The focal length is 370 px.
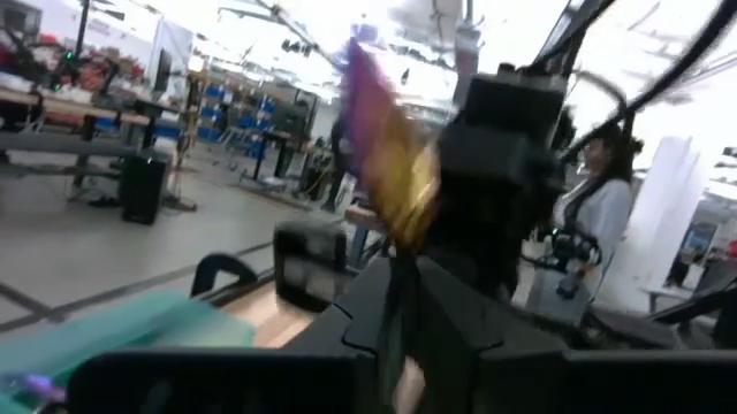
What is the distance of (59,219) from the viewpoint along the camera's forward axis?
2901 mm

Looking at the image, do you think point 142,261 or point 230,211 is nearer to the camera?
point 142,261

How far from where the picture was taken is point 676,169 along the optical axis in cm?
379.5

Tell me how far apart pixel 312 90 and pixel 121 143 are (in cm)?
260.1

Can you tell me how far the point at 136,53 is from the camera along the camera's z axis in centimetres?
428.5

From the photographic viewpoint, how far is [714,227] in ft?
12.144

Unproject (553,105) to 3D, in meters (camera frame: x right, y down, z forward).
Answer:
(0.098, -0.056, 0.198)

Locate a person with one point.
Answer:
(593,219)

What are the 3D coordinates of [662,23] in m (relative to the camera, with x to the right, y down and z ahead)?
(3.131, -2.006, 3.958)

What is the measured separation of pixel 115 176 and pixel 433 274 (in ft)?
14.471

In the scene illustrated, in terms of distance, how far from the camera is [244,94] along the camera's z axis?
17.769 feet

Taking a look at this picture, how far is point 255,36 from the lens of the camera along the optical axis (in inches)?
204.50

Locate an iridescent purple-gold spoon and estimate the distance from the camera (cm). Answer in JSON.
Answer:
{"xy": [386, 162], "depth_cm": 8.8}

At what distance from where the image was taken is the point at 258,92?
541.2cm

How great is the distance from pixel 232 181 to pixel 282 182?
0.767 metres

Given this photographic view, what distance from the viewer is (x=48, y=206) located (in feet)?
10.043

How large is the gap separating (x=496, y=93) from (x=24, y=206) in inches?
154.21

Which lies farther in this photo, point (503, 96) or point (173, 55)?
point (173, 55)

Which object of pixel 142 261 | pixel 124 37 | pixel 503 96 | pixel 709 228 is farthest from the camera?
pixel 124 37
